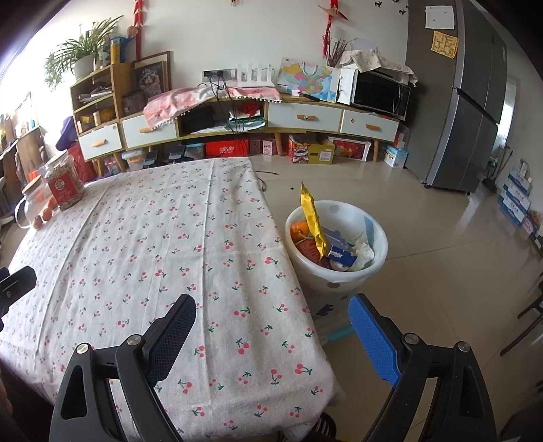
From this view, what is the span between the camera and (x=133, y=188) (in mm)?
413

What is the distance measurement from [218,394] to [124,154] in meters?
1.472

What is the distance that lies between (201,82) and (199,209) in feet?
4.149

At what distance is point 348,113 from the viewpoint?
1.098 metres

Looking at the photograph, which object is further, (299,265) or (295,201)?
(295,201)

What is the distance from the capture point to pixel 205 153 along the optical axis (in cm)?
123.0

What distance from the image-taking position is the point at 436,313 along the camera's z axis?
1.775ft

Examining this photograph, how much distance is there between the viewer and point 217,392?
0.511 feet

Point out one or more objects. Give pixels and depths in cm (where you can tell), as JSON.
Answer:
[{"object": "grey fridge", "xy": [475, 101]}, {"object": "yellow snack bag", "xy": [312, 220]}, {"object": "blue carton", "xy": [341, 250], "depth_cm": 33.1}, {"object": "white trash bin", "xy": [377, 234], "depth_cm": 36.0}, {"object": "sideboard", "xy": [305, 118], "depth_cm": 111.6}]

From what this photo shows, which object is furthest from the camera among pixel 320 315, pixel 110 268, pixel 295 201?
pixel 295 201

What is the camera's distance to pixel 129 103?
87.3 cm

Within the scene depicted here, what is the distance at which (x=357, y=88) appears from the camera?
0.953 meters

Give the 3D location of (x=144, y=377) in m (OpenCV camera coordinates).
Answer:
(-0.042, 0.045, 0.047)

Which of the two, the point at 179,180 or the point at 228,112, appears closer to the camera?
the point at 179,180

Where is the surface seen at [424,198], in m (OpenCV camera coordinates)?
(1.003, -0.269, 1.100)

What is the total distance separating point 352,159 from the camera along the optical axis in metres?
1.383

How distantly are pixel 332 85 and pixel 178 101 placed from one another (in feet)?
3.276

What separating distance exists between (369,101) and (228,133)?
3.010 feet
